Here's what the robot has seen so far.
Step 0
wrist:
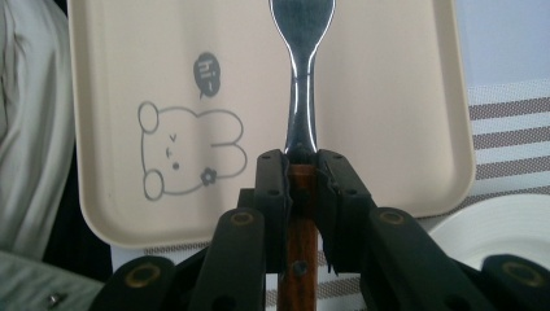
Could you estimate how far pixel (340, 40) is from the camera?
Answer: It's 8.2 inches away.
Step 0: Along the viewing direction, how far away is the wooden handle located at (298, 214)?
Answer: Roughly 3.4 inches.
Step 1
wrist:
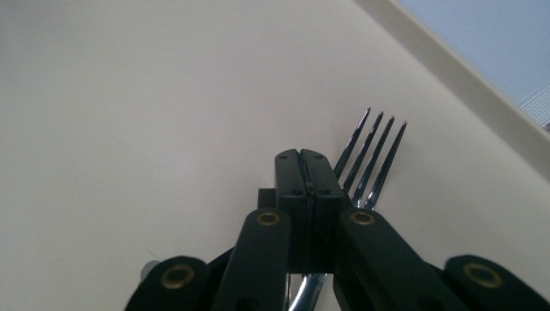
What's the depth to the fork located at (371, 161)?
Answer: That's 5.4 inches.
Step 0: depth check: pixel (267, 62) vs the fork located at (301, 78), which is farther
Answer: Pixel (267, 62) lies farther out.
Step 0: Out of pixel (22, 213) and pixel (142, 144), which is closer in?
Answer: I'd say pixel (142, 144).
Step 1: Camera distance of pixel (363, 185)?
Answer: Close to 5.3 inches.
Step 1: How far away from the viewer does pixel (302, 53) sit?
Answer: Close to 6.4 inches.
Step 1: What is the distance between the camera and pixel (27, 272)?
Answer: Its depth is about 5.4 inches.
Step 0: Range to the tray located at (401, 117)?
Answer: It's roughly 8.2 inches from the lens.
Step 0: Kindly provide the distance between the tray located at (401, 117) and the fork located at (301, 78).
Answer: About 5.5 inches.
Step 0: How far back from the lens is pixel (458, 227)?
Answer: 6.8 inches.
